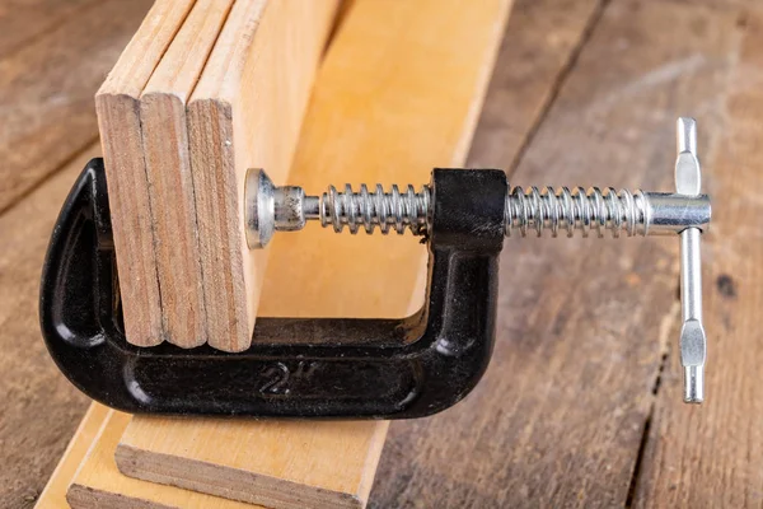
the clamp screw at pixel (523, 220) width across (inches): 0.3
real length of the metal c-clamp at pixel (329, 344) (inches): 4.8
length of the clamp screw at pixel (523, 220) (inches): 3.3
